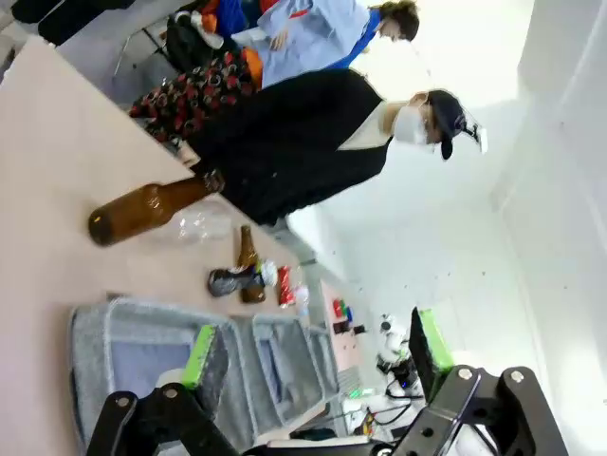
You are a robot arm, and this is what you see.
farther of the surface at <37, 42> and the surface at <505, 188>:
the surface at <505, 188>
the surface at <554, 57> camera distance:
1.5 meters
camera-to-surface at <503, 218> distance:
3.2 meters
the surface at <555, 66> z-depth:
1.5 meters
